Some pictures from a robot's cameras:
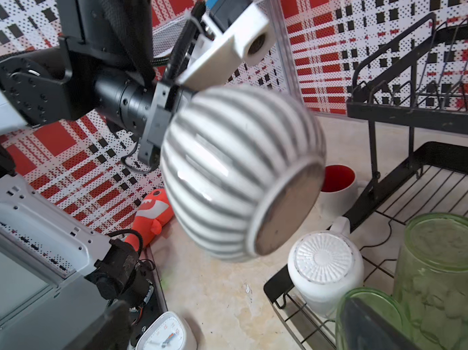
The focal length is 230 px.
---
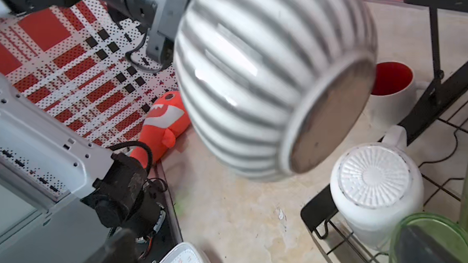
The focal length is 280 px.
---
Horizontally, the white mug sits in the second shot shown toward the right.
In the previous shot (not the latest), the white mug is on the right.
